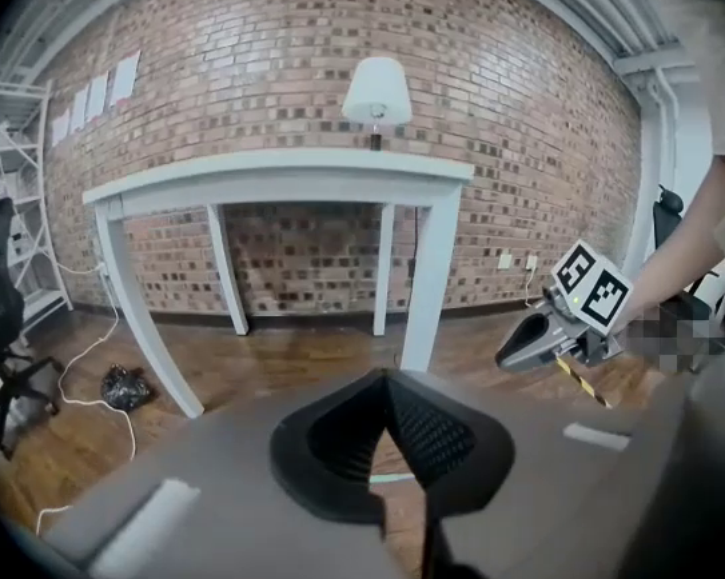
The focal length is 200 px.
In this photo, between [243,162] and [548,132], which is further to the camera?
[548,132]

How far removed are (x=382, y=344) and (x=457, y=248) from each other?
0.631 meters

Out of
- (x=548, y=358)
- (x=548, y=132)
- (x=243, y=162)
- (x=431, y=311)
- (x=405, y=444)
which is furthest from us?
(x=548, y=132)

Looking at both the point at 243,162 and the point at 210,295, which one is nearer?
the point at 243,162

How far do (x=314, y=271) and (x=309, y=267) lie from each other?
3.2 cm

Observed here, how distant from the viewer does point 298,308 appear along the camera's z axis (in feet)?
3.403

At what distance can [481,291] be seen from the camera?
110.9cm

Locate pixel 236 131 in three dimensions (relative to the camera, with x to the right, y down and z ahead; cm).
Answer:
(-55.2, -65.3, 64.1)

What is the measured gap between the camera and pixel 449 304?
1.124 m

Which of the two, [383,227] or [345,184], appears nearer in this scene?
[345,184]

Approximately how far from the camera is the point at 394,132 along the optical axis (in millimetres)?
706

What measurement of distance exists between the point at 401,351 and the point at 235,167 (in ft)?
3.041

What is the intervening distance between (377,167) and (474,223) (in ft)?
2.929

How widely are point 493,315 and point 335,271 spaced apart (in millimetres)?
1052

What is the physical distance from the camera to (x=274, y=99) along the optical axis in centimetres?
60.0

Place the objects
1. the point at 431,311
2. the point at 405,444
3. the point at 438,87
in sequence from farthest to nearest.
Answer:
the point at 438,87 → the point at 431,311 → the point at 405,444

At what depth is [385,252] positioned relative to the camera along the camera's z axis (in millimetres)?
847

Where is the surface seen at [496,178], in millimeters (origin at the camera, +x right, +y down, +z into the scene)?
(686, -572, 816)

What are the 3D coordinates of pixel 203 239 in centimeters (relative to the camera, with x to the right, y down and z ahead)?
(-77.5, -22.5, 83.5)

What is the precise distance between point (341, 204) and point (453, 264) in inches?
25.87

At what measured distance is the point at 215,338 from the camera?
0.965 meters

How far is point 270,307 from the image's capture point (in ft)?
3.349

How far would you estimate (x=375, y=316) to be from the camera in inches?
39.09
